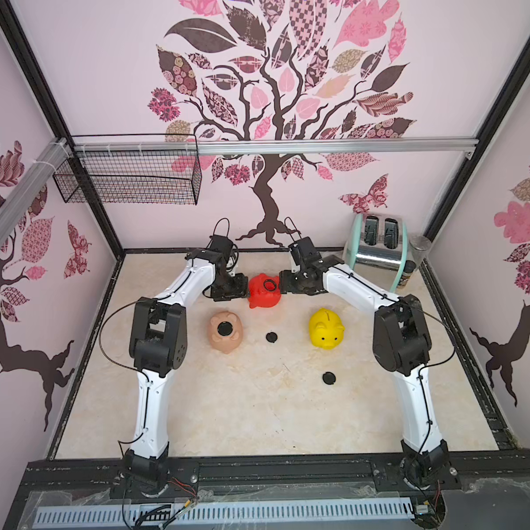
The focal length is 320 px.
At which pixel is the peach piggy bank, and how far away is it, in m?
(225, 330), 0.908 m
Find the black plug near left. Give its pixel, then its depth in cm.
(225, 327), 91.3 cm
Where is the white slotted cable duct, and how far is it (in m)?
(236, 510), 0.714 m
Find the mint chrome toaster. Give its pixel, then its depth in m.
(383, 239), 1.003 m
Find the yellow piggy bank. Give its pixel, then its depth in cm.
(327, 331), 91.4 cm
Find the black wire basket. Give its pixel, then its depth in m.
(160, 178), 0.815 m
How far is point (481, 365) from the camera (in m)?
0.980
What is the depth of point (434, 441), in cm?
64.4
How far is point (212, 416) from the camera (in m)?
0.849
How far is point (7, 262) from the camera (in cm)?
72.2
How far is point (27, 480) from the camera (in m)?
0.756
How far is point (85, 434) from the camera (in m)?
0.814
